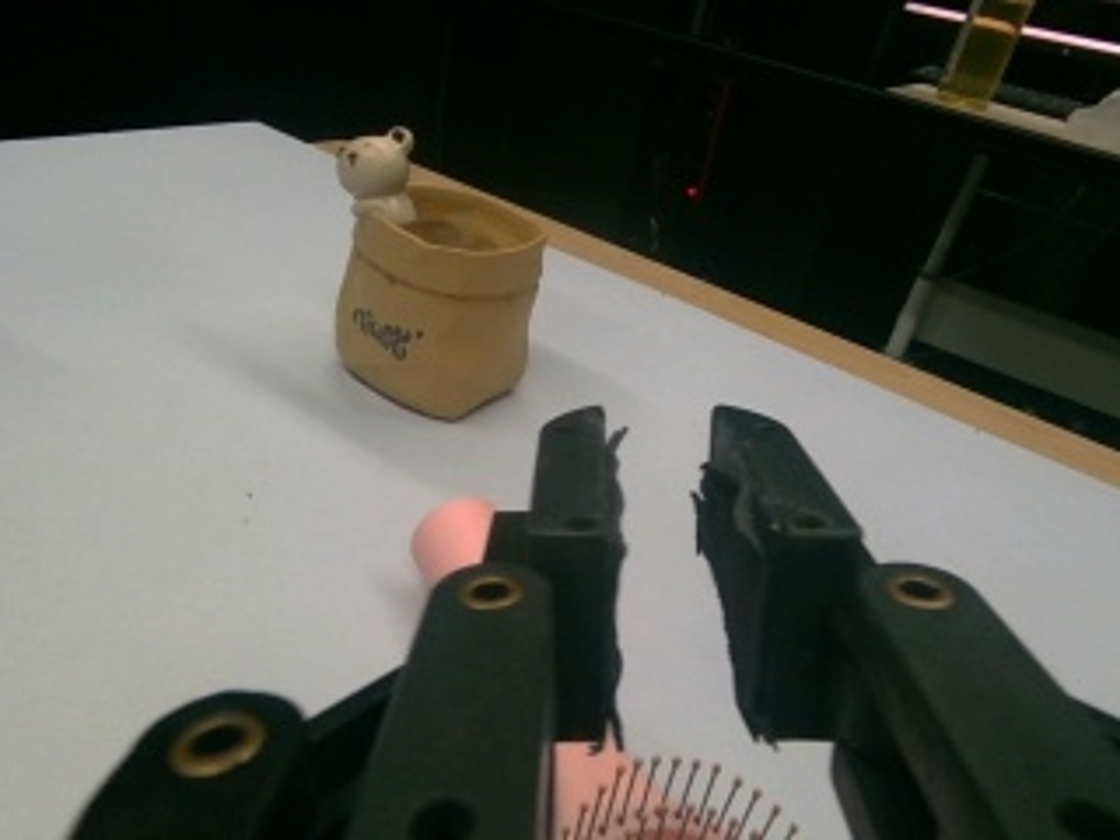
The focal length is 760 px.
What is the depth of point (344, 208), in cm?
50.7
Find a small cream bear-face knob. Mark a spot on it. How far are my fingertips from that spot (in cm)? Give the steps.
Where the fingertips would meet: at (653, 464), depth ≈ 11.2 cm
Small cream bear-face knob: at (376, 155), depth ≈ 28.5 cm
Forward = object depth - fingertip depth = 28.5 - 11.2 = 17.3 cm
Right of the fingertips ≈ -9.0 cm
Down from the fingertips ≈ -10.6 cm
Straight-line distance = sqrt(forward^2 + right^2 + down^2) = sqrt(17.3^2 + (-9.0)^2 + (-10.6)^2) = 22.2 cm
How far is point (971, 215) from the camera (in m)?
1.54
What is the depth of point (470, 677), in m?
0.06
